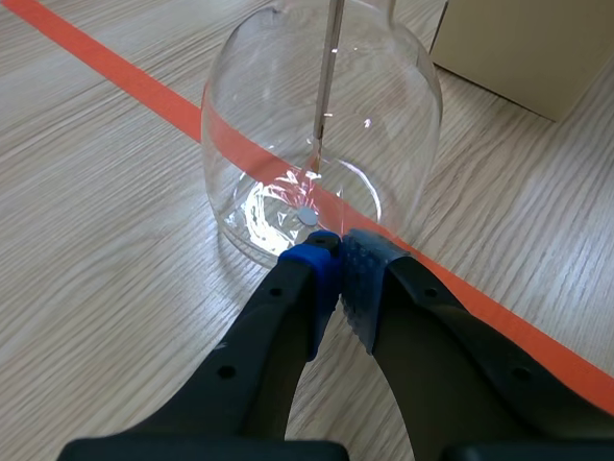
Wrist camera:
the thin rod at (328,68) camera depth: 120 mm
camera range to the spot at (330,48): 117 mm
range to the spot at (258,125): 135 mm
